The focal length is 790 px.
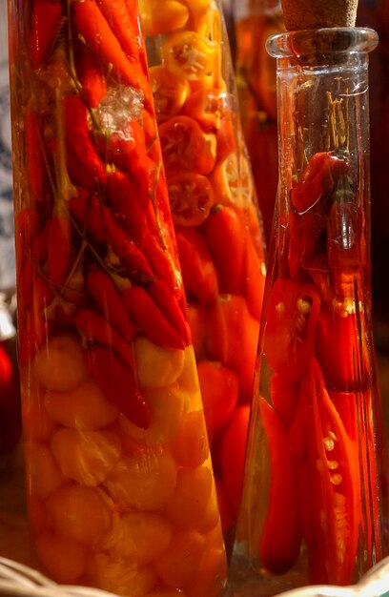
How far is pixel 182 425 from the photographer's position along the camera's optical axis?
14.5 inches

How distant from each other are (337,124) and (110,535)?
0.71 ft

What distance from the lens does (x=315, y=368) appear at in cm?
37

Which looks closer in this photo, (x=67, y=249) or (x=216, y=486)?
(x=67, y=249)

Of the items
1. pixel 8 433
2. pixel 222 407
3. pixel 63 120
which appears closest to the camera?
pixel 63 120

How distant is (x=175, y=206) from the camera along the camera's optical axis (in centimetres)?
42

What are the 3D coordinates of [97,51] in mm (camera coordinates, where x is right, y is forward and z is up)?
(-42, 339, 106)

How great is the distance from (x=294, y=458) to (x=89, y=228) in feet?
0.49

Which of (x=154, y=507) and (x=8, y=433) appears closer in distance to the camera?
(x=154, y=507)

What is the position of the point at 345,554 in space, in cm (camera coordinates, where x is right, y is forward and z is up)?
(7, 38, -12)

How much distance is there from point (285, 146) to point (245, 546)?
21 cm

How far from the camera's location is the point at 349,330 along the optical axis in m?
0.37

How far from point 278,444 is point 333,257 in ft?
0.31

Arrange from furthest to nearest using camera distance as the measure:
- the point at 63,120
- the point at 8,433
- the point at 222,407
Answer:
the point at 8,433
the point at 222,407
the point at 63,120

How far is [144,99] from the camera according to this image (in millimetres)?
357

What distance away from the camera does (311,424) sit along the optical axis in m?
0.37

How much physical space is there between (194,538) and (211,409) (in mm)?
72

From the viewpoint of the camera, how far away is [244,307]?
434 mm

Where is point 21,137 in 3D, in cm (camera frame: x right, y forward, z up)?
(-8, 36, 7)

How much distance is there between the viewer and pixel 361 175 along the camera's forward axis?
1.21 ft

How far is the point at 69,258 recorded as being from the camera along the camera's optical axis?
0.35 m

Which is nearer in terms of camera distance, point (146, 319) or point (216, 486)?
point (146, 319)

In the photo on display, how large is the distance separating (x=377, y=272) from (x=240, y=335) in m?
0.38
